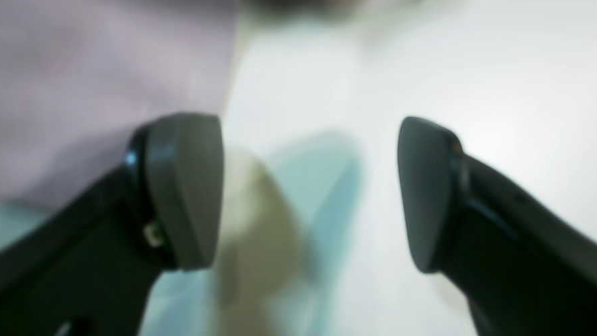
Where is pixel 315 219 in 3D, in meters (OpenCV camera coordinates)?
(0.007, 0.019, 0.136)

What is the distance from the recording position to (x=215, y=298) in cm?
13.2

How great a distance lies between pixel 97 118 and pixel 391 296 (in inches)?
4.88

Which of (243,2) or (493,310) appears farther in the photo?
(243,2)

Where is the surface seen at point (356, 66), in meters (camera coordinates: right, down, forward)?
(0.021, -0.037, 0.133)

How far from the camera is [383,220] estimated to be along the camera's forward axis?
0.453 feet

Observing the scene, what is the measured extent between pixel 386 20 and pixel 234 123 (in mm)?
67

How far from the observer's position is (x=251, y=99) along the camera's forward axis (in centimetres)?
13.3

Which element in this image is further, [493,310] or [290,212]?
[290,212]

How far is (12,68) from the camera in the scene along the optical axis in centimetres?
12.8

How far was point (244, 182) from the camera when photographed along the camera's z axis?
0.134m

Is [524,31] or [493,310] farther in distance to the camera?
[524,31]

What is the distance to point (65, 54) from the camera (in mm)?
129

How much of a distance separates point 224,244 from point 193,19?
0.081 metres

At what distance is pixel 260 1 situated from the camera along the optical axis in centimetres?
13.3

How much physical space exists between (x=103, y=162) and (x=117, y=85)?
27 mm

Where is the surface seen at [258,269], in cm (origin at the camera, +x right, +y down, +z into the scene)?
(-1.4, 3.7, 13.4)

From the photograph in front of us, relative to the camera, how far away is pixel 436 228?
3.25 inches

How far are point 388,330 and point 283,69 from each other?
105mm

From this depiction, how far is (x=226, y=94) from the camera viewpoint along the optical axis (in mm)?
133
